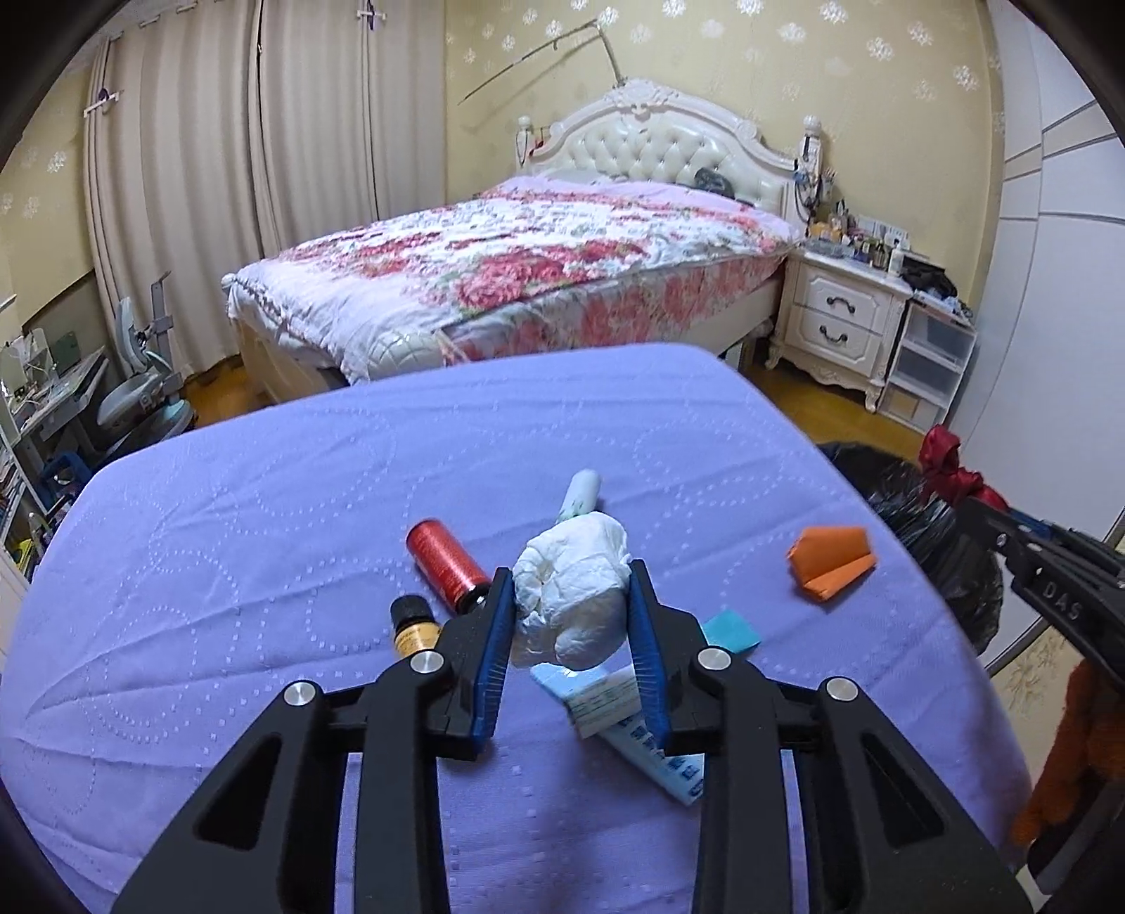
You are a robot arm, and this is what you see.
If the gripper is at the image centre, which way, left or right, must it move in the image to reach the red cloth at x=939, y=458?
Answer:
right
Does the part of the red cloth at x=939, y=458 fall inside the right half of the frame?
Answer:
yes
